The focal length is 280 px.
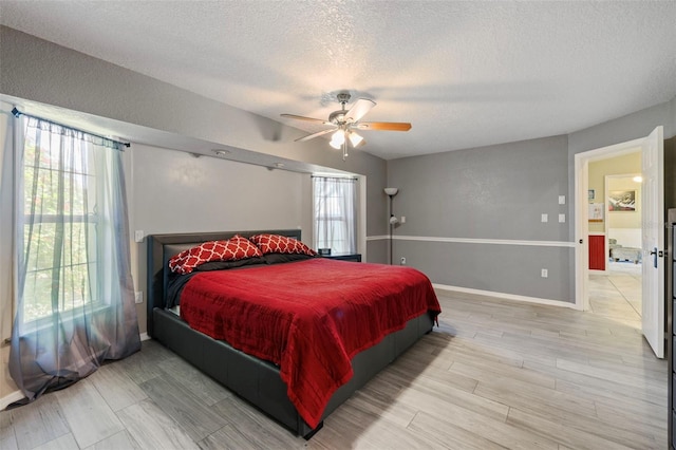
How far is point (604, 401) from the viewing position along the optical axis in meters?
1.90

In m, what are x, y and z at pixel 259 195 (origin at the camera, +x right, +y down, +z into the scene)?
(-1.12, -0.41, 3.95)

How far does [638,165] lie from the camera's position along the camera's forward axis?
567 centimetres

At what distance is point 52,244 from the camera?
83.8 inches

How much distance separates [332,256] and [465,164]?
272cm

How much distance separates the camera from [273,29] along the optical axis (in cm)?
172

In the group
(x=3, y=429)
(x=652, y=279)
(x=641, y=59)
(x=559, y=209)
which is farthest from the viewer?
(x=559, y=209)

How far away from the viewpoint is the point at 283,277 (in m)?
2.57

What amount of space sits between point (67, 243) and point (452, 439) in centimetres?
309

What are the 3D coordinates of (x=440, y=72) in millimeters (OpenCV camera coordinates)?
(818, -1213, 2211)

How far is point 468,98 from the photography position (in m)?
2.71

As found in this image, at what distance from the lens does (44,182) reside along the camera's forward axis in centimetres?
209

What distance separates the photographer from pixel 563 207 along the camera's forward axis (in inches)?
155

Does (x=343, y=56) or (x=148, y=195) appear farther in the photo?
(x=148, y=195)

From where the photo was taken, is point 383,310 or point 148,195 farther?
point 148,195

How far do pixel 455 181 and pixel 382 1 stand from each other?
3.77m

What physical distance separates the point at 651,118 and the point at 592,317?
7.67ft

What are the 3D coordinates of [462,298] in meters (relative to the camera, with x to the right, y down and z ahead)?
(1.95, 1.15, 4.37)

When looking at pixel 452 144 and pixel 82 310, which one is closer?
pixel 82 310

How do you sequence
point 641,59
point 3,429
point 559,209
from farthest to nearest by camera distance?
point 559,209 > point 641,59 > point 3,429

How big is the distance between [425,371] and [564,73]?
2684mm

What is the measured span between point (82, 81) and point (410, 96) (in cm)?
260

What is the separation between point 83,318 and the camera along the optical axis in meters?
2.30
